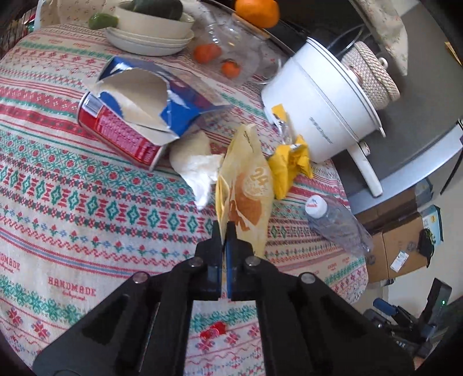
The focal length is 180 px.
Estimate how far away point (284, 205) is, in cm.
23.4
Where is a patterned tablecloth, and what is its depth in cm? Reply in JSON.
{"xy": [86, 203], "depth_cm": 10.7}
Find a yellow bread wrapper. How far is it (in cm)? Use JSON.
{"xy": [248, 190], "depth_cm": 15.6}
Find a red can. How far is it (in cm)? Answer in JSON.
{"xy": [115, 130], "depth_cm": 10.8}
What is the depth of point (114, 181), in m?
0.13
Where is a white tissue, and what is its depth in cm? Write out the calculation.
Position in the image: (193, 164)
Endpoints: (182, 178), (222, 153)
Span in the image = sqrt((222 - 182)**2 + (178 - 153)**2) = 47 px
Real span ~ 4.1 cm
Distance from the camera = focal length * real span / span in the image = 180 * 4.1 / 47 = 15.7 cm
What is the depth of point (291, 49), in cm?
32.2
